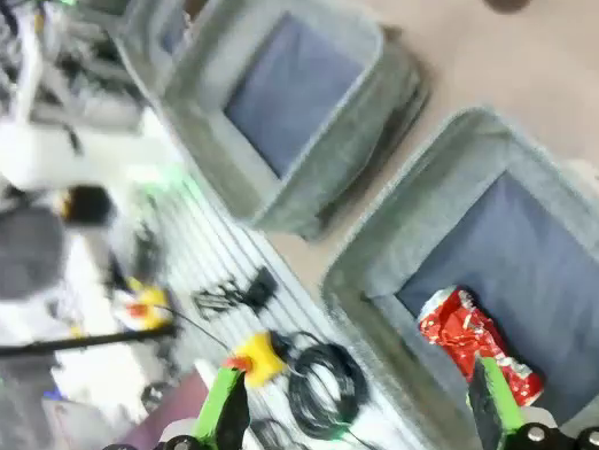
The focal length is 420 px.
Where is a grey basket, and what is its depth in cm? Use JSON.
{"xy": [279, 136], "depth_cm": 49.2}
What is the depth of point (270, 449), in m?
0.714
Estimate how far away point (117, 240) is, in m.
1.019
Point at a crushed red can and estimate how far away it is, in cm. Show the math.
Pixel: (452, 323)
Edge pixels: (460, 371), (498, 333)
Size in the image = sqrt((498 - 460)^2 + (371 - 333)^2) = 54 px
Real size ≈ 4.6 cm
Distance from the camera = focal length * real size / size in the image = 420 * 4.6 / 54 = 35.8 cm
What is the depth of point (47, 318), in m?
1.005
